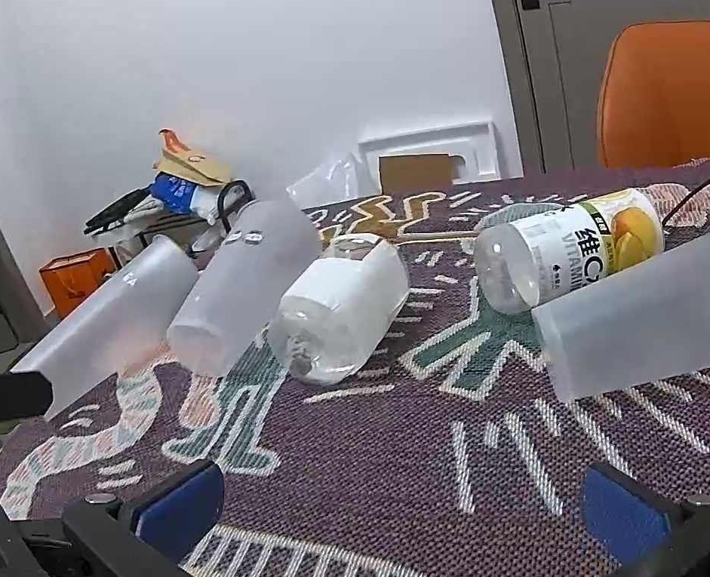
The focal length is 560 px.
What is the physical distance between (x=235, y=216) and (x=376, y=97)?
2.155 ft

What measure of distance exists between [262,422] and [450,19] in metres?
1.615

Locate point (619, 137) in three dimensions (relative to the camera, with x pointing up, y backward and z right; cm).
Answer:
(21.9, -71.2, 36.8)

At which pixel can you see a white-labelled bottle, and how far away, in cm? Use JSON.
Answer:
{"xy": [344, 314], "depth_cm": 35.1}

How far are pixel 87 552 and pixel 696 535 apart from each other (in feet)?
0.308

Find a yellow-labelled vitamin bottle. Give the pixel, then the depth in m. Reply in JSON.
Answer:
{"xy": [570, 254], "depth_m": 0.352}

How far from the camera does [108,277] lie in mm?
2402

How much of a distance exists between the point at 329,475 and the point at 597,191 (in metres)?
0.409

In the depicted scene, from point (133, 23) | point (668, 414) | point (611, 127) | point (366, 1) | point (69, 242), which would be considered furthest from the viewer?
point (69, 242)

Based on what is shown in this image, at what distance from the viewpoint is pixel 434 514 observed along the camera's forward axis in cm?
25.5

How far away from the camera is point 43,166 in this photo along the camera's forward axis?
90.76 inches

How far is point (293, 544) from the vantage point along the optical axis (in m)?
0.262

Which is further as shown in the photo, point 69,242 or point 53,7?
point 69,242

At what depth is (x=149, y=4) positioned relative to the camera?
1830mm

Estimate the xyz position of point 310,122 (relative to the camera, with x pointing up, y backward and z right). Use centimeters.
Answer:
(58.6, -192.8, -16.1)

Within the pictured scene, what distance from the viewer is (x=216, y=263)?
1.457 feet

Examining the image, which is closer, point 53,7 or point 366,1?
point 366,1

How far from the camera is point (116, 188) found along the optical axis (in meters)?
2.270

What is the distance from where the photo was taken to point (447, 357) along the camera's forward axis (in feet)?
1.178
